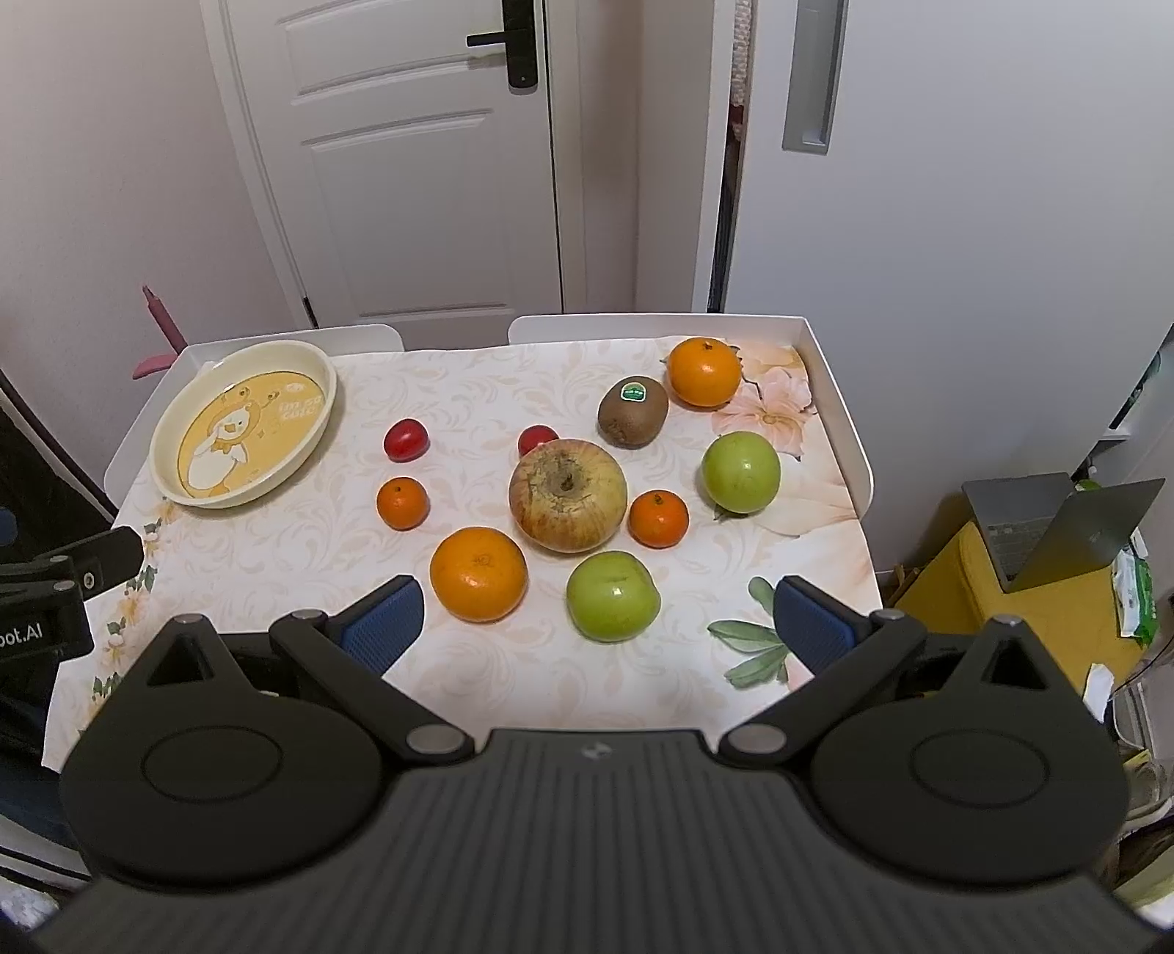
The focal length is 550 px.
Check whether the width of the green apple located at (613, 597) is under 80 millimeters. Yes.
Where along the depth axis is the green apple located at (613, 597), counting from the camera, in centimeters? 29.2
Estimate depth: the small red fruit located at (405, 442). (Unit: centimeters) 40.3
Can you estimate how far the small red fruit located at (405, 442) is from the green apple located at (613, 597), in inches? 8.3
